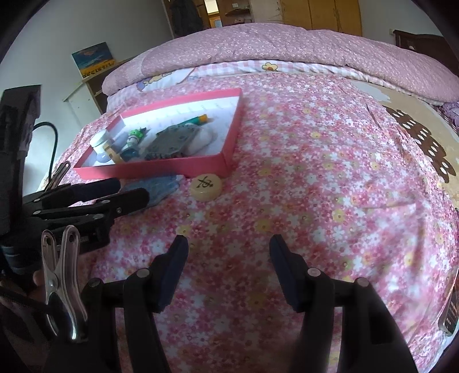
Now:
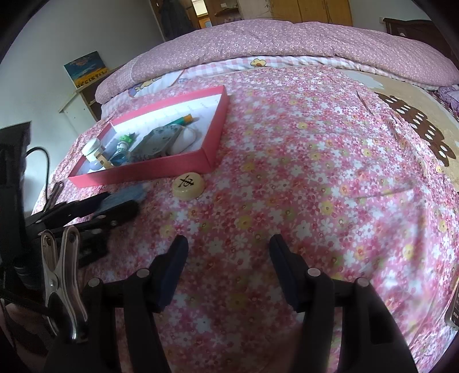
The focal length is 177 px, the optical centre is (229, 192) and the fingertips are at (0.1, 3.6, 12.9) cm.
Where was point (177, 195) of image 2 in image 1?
[195, 196]
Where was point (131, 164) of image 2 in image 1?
[144, 161]
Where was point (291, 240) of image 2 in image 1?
[308, 244]
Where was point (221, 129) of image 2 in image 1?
[237, 132]
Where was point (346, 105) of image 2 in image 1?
[357, 118]
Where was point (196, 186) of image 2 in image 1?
[215, 188]
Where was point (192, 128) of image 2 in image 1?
[206, 128]
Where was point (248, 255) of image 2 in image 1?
[267, 257]
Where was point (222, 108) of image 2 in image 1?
[239, 111]
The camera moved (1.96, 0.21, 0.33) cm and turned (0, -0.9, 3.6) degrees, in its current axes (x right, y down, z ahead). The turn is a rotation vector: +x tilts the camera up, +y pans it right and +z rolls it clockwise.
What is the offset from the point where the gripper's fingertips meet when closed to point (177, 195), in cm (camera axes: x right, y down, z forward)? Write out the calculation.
In image 1: (195, 196)
Lens distortion: small
Corrected for the turn = (195, 196) rotated by (0, 0.9, -3.6) degrees = (198, 198)
Disparity in x = 198 − 177 = 21 px
Pixels from centre = 198 − 229 = -31 px
Depth = (focal length × move right − pixels from centre × move ahead) / disparity = (177 × 1.96 − (-31) × 0.33) / 21 = (346.92 − (-10.23)) / 21 = 357.15 / 21 = 17.0 cm
Right of the camera ≈ -5.2 cm
Down from the camera ≈ 0.3 cm
Offset = (right, down, depth) − fingertips = (-5.2, 0.3, 17.0) − (0.1, 3.6, 12.9) = (-5.3, -3.3, 4.1) cm
Would closing now pinch that exact spot? no
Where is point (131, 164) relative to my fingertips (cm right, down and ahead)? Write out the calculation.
In image 1: (144, 161)
Lens distortion: too large to triangulate
Estimated depth ≈ 17.1 cm
Right of the camera ≈ -10.8 cm
Down from the camera ≈ -3.1 cm
Offset = (right, down, depth) − fingertips = (-10.8, -3.1, 17.1) − (0.1, 3.6, 12.9) = (-10.9, -6.7, 4.2) cm
Would closing now pinch that exact spot? no
